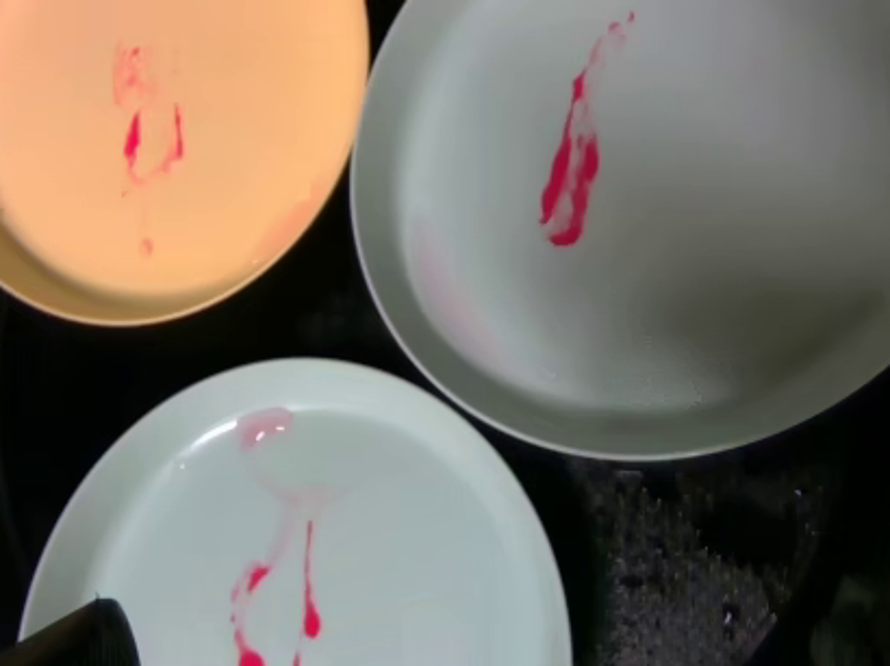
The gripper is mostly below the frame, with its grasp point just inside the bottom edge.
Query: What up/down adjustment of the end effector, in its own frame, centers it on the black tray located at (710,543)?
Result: down by 5.8 cm
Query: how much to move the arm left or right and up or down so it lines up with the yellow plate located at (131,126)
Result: left by 12.5 cm / up by 5.1 cm
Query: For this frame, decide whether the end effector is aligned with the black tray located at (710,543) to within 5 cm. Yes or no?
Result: no
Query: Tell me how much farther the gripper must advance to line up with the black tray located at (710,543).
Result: around 10.0 cm
